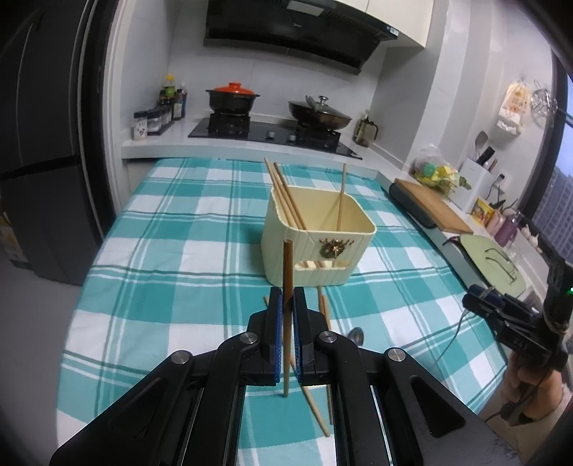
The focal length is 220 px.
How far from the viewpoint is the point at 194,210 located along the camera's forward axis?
0.478m

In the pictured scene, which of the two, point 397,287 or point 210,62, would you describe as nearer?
point 397,287

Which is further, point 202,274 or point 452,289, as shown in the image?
point 452,289

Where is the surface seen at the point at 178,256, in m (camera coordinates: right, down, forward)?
(-0.191, 0.034, 0.366)

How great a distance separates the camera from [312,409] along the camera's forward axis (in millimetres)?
215

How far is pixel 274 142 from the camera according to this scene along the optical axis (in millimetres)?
819

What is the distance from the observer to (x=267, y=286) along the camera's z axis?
0.362 meters

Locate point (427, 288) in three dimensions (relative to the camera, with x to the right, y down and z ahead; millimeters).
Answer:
(334, 120, 431)

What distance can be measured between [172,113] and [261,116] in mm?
513

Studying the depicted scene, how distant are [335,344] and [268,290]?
295 mm

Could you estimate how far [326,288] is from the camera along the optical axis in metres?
0.385

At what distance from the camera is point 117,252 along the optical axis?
33.0 centimetres

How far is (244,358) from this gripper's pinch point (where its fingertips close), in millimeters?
65

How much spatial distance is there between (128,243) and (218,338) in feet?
0.864

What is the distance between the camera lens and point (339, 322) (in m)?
0.331

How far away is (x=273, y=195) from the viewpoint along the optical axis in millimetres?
345

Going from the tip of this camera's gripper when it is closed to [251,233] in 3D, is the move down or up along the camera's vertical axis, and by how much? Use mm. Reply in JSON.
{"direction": "up", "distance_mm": 44}

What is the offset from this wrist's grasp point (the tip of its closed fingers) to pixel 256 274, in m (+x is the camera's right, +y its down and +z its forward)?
(-0.049, 0.029, 0.247)

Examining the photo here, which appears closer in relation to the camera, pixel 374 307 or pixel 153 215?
pixel 374 307

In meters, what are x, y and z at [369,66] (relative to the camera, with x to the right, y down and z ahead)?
(0.539, -1.079, 1.015)

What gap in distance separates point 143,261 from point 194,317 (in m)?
0.148

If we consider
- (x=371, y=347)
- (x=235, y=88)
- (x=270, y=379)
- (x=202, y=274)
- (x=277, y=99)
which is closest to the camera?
(x=270, y=379)

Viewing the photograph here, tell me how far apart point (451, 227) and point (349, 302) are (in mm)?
464

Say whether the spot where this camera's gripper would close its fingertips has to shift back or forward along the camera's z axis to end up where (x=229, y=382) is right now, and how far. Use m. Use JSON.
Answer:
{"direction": "back", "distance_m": 0.079}

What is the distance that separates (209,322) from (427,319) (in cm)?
40.9

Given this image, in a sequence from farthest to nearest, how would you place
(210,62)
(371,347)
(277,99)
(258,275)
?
(277,99) > (210,62) > (258,275) > (371,347)

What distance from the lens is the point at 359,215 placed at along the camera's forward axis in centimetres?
38.1
